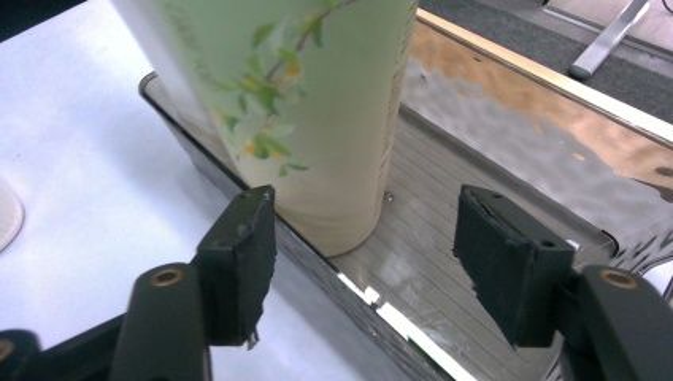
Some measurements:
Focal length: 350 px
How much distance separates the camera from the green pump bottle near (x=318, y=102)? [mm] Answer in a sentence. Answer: Judging by eye, the green pump bottle near (x=318, y=102) is 97 millimetres from the camera.
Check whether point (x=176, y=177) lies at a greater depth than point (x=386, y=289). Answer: Yes.
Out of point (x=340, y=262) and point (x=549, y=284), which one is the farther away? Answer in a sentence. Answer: Measured from the camera, the farther of point (x=340, y=262) and point (x=549, y=284) is point (x=340, y=262).
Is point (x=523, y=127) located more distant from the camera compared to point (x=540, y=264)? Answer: Yes.
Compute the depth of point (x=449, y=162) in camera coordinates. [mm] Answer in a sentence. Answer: The camera is separated from point (x=449, y=162) by 247 millimetres.
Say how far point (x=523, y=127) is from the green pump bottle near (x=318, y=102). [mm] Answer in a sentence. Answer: The estimated distance from the green pump bottle near (x=318, y=102) to point (x=523, y=127) is 167 millimetres.
